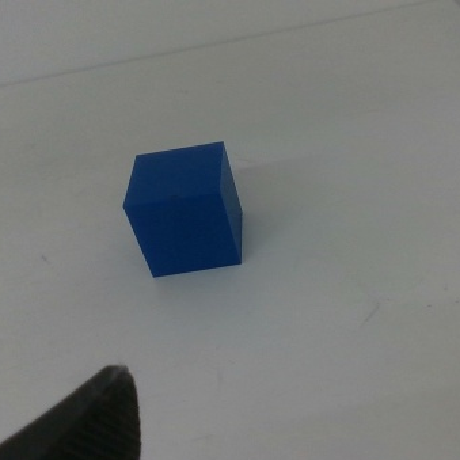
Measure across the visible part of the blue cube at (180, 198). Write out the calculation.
True size ~ 6.9 cm
Edges: (172, 149), (193, 271)
Size in the image = sqrt((193 - 172)**2 + (271 - 149)**2) = 124 px
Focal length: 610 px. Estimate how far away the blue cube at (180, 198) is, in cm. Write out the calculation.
Distance = focal length * true size / size in the image = 610 * 6.9 / 124 = 33.9 cm
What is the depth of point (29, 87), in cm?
60.5
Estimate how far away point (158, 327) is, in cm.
31.6
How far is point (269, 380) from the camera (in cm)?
27.8
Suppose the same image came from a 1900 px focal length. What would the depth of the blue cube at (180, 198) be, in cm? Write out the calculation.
Distance = focal length * true size / size in the image = 1900 * 6.9 / 124 = 105.7 cm
